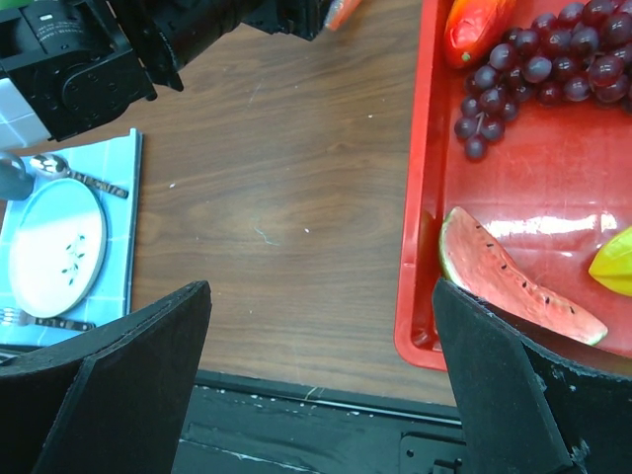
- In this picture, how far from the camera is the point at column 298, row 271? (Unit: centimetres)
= 41.9
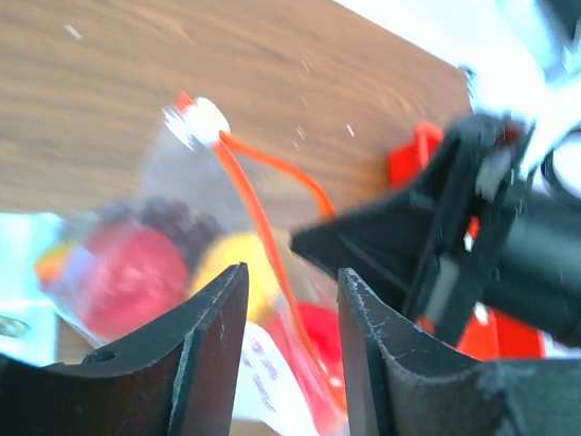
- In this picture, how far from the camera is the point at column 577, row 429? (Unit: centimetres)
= 3.0
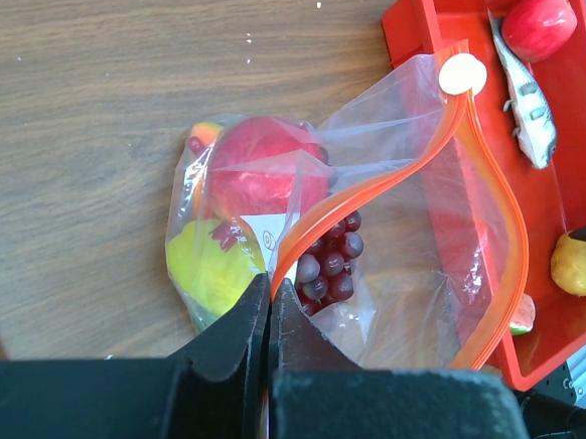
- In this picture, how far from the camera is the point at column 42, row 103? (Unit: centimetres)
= 29.0
